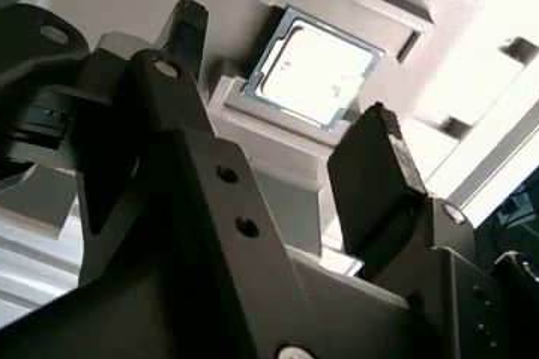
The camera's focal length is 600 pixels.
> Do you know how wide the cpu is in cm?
3.7 centimeters.
